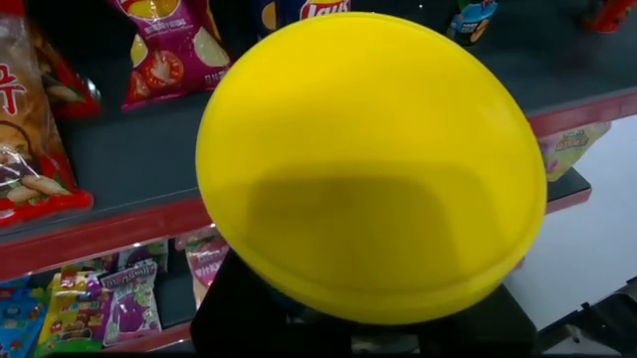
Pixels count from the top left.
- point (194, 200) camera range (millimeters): 330
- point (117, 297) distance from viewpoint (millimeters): 645
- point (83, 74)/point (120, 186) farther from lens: point (83, 74)
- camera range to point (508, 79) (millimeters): 480
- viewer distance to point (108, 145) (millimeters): 380
